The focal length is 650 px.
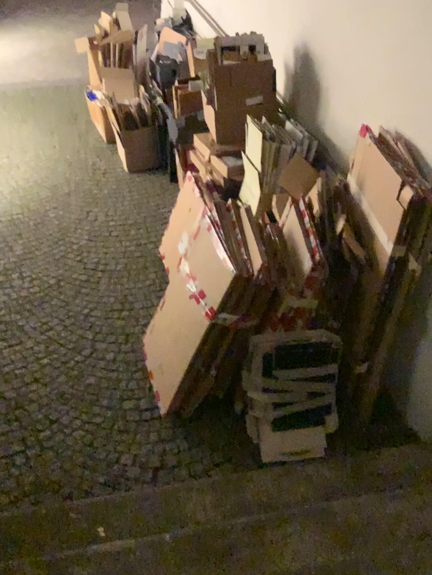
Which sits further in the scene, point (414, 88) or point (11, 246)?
point (11, 246)

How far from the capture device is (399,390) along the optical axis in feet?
10.1

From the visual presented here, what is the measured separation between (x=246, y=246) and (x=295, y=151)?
67 cm

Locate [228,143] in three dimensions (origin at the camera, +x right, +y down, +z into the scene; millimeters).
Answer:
(74, -845, 3817)

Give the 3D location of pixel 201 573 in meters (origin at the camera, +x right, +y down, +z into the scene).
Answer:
(-0.05, 0.93, 2.08)

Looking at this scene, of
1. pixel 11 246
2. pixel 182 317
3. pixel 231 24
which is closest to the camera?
pixel 182 317

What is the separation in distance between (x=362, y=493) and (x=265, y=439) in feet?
1.79

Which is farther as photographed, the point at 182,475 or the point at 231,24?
the point at 231,24

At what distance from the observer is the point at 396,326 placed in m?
2.80

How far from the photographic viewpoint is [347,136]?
3.18 metres

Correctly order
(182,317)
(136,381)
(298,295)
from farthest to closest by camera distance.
(136,381) > (182,317) > (298,295)

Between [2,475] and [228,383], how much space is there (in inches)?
42.8

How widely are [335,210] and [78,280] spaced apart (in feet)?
6.10

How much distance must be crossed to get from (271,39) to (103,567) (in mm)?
3205

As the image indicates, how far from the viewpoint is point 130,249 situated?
4.42m

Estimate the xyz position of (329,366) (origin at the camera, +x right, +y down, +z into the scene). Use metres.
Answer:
(0.51, 0.35, 2.87)

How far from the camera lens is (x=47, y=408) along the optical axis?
127 inches

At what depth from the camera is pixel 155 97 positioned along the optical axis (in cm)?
503

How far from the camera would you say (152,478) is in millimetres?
2802

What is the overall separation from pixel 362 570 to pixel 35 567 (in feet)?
3.63

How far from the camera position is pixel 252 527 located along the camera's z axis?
231cm

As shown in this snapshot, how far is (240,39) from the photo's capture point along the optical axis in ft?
12.9

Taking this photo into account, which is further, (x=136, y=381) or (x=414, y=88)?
(x=136, y=381)
